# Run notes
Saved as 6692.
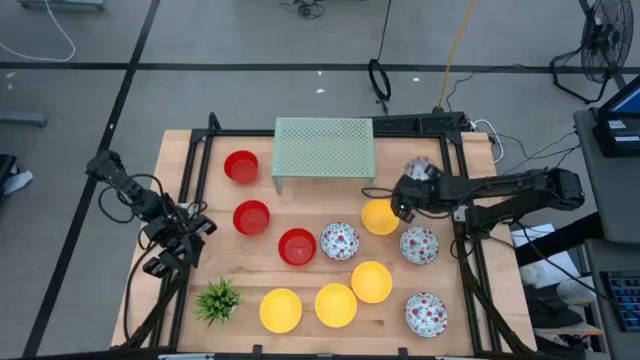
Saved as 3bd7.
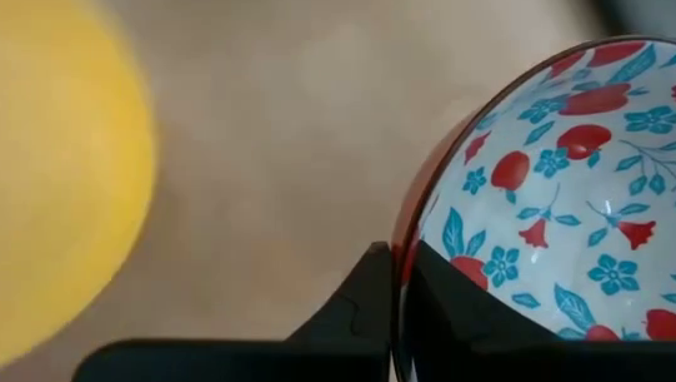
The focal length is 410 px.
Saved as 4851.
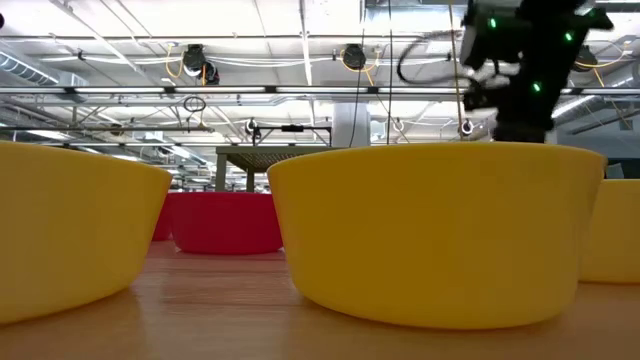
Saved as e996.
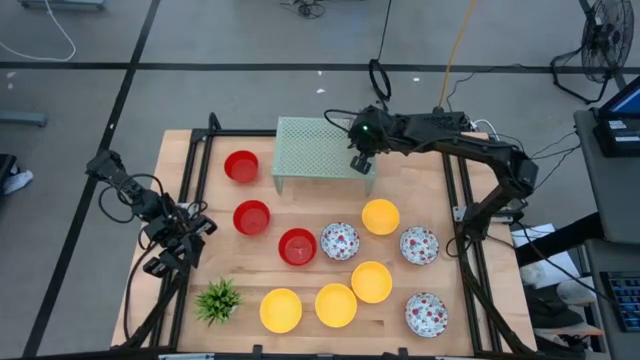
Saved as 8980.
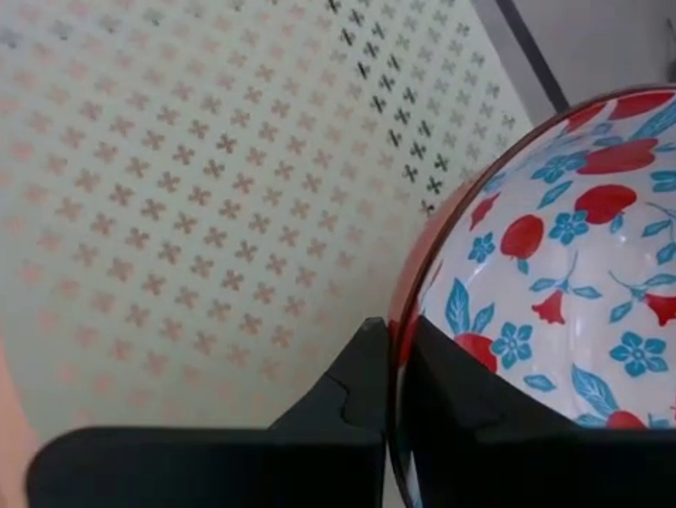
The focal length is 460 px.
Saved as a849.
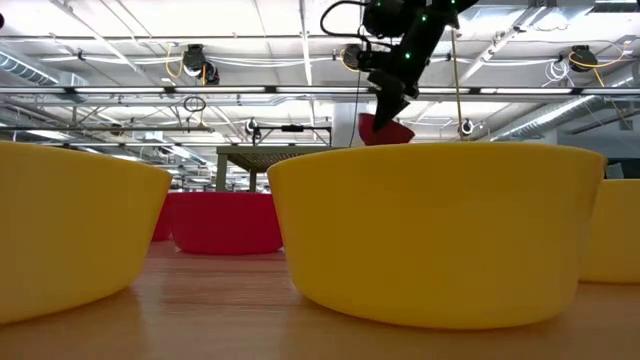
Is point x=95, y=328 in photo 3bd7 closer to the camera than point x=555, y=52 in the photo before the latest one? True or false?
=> True.
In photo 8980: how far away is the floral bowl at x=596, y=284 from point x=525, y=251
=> 1.1 inches.
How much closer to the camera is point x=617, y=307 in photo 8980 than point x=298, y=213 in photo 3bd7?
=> 1.9 inches.
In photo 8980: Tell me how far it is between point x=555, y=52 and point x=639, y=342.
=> 70.3 inches.
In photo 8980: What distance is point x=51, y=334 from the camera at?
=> 5.3 inches.
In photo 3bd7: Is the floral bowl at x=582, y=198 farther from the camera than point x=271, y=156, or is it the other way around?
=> Point x=271, y=156.
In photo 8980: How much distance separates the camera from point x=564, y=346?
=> 5.6 inches.
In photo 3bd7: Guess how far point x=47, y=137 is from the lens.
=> 6.0 inches.
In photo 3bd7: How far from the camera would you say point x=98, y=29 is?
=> 6.4 inches.
